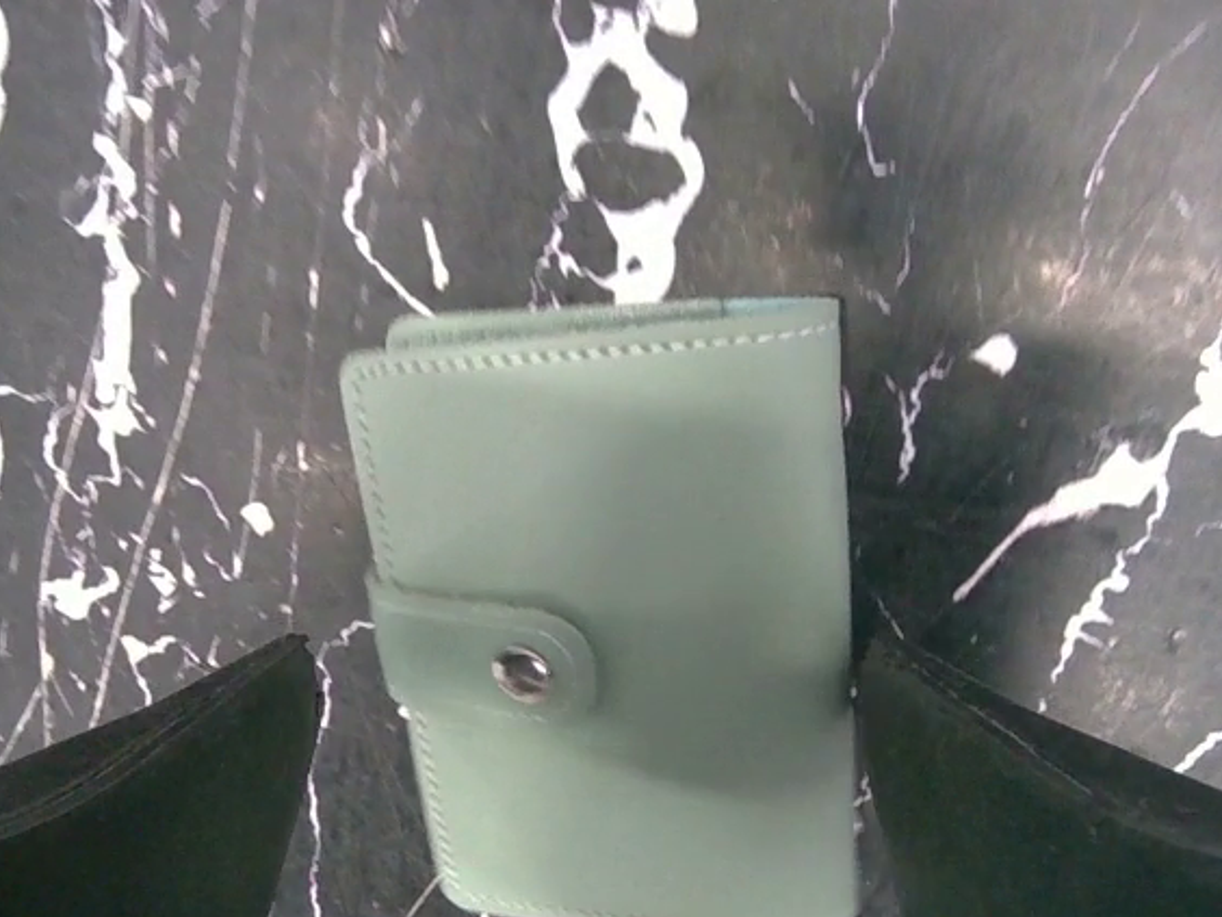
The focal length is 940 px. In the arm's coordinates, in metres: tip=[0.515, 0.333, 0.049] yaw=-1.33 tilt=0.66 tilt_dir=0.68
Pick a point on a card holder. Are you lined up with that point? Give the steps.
Card holder: pixel (596, 445)
Spot straight below the gripper: (547, 639)
Offset right in the image ~ 0.007 m
Offset up in the image ~ 0.031 m
Image right, in the arm's axes = (cos(yaw), sin(yaw)) = (cos(-1.33), sin(-1.33)) = (0.238, -0.971)
Image up, in the arm's axes = (-sin(yaw), cos(yaw)) = (0.971, 0.238)
Move = offset right * image right + offset up * image up = 0.007 * (0.238, -0.971) + 0.031 * (0.971, 0.238) = (0.032, 0.001) m
Target = tip + move = (0.515, 0.333) + (0.032, 0.001) = (0.547, 0.334) m
Distance to move = sqrt(0.032**2 + 0.001**2) = 0.032 m
Lined up (within 0.02 m)? 0.032 >= 0.02, so no
